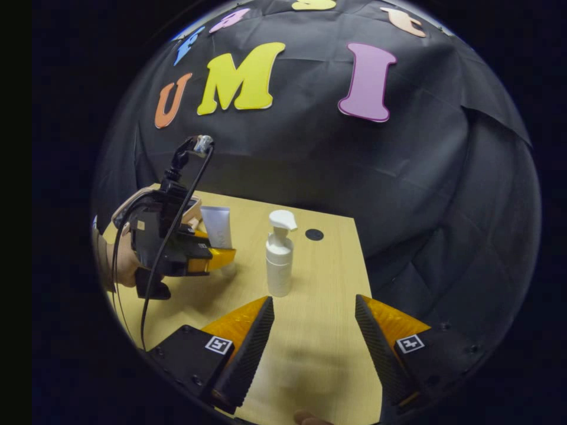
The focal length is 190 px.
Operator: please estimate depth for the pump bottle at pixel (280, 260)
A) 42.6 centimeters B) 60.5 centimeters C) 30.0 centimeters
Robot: C) 30.0 centimeters
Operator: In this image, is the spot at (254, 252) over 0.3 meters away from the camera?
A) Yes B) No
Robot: A) Yes
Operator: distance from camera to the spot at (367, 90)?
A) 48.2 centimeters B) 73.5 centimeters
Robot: A) 48.2 centimeters
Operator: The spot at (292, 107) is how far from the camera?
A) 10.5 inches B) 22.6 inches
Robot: B) 22.6 inches
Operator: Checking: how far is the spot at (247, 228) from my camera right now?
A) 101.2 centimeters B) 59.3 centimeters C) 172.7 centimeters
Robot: B) 59.3 centimeters
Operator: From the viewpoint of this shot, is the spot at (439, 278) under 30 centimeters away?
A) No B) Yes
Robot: A) No
